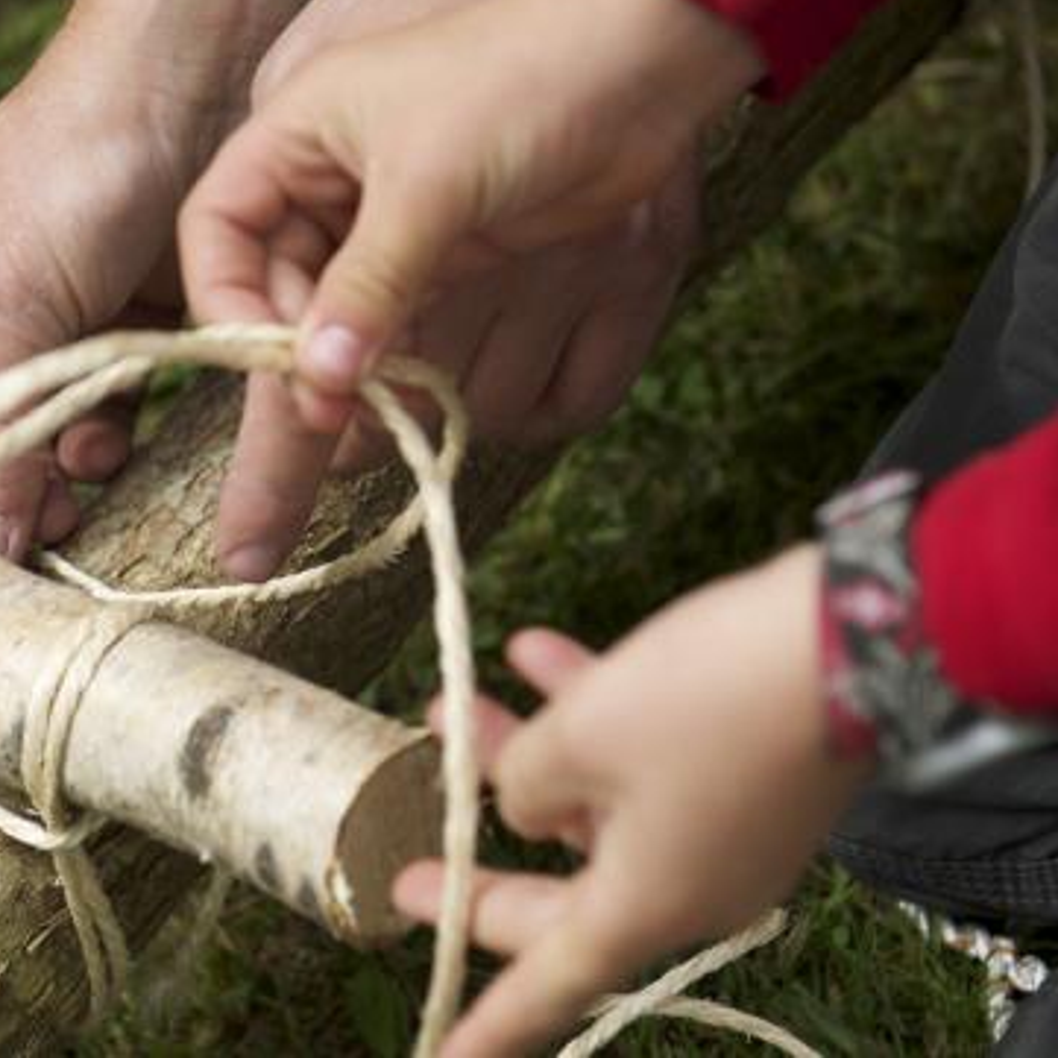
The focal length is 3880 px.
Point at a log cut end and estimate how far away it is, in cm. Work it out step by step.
Position in the image: (385, 845)
Opposite edges: (347, 939), (426, 737)
Size in pixels = √((426 − 347)² + (939 − 737)²) = 217 px
Actual size ≈ 6.0 cm
Depth = focal length × actual size / size in pixels = 3880 × 6.0 / 217 = 107.3 cm
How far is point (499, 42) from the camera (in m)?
1.079
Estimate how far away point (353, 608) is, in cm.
133.6
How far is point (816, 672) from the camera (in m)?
0.941
